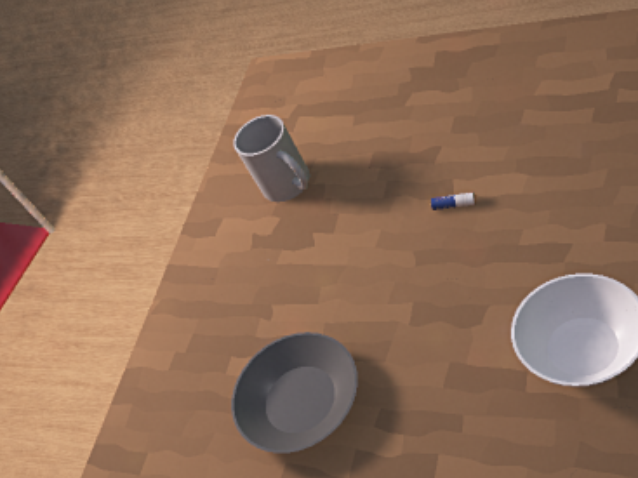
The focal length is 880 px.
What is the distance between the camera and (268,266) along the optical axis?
1.087 meters

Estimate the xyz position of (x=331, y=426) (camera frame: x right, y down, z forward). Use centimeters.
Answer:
(1.2, 19.0, 89.2)

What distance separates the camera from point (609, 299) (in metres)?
0.870

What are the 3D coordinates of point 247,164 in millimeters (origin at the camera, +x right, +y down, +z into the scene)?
(-89, -93, 1107)

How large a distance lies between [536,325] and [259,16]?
1865mm

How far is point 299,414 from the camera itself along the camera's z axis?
934mm

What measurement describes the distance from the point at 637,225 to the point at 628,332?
14.1cm

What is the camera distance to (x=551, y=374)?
84.8cm

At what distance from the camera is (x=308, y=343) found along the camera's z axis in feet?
3.181

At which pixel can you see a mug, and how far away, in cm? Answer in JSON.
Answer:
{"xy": [275, 160], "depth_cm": 109.7}

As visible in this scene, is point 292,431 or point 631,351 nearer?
point 631,351

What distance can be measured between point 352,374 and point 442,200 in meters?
0.243

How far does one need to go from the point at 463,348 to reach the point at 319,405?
16.3 cm

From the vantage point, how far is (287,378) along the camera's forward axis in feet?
3.177

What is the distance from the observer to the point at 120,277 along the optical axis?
6.873 feet

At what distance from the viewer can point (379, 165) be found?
3.694 ft

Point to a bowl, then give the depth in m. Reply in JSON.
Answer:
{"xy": [579, 329], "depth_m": 0.880}

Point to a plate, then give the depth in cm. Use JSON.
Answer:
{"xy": [294, 391], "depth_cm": 95.4}
